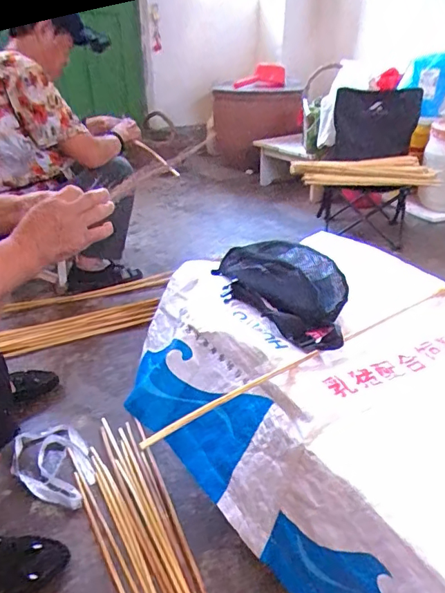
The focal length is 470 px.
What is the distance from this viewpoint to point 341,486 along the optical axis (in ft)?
1.775

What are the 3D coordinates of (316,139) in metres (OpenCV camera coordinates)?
(0.348, -0.577, 1.747)

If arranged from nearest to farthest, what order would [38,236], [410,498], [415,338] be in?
1. [410,498]
2. [38,236]
3. [415,338]

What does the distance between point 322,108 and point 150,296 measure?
0.910m

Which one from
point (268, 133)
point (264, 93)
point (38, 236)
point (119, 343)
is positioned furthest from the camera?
point (268, 133)

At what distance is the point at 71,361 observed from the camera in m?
1.195

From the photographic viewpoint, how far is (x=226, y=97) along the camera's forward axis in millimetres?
1986

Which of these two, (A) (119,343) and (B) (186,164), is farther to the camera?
(B) (186,164)

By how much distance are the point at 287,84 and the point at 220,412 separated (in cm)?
168.2

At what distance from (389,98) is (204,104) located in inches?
42.80

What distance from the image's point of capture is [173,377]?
0.822 meters

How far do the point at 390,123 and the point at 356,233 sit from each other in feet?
1.291

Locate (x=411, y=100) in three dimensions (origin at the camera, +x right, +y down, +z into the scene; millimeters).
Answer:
(640, -663, 1605)

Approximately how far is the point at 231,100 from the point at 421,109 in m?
0.763

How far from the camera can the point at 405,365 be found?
2.274 feet

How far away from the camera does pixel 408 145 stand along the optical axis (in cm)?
168.5

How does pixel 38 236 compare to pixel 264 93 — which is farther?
pixel 264 93

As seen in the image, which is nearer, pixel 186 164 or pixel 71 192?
pixel 71 192

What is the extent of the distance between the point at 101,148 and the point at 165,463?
37.80 inches

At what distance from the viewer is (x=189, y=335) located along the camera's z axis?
825 millimetres

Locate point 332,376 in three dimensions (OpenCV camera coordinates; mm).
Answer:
(156, 113, 674)

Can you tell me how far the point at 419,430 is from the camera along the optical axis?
0.587 meters

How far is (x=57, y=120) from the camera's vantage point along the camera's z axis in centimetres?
126.4
